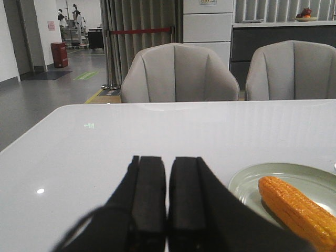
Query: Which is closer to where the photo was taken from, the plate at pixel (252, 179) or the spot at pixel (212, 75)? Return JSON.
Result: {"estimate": "plate at pixel (252, 179)"}
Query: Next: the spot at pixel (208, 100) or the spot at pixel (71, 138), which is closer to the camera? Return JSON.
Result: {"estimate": "spot at pixel (71, 138)"}
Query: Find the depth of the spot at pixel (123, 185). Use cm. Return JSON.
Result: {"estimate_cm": 8.9}
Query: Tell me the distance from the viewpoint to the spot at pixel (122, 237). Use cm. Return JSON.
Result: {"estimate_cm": 6.2}
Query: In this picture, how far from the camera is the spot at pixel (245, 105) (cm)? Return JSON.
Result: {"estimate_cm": 85.1}
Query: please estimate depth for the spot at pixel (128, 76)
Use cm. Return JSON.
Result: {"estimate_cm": 108.7}
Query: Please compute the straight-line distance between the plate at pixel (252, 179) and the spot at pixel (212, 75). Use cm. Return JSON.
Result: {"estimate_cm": 73.0}
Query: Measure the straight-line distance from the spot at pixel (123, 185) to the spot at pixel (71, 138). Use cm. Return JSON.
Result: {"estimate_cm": 60.7}
